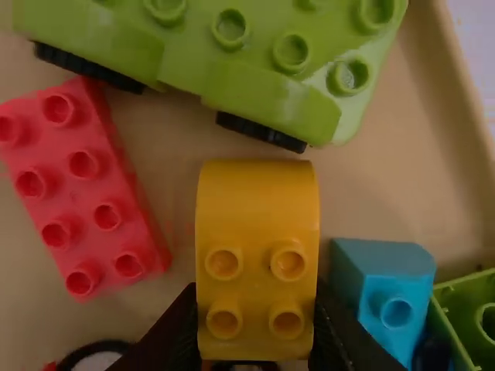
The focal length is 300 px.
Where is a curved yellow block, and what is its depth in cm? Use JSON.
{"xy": [257, 202], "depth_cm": 7.7}
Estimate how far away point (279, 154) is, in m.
0.100
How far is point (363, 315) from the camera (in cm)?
8.3
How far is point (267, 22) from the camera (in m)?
0.071
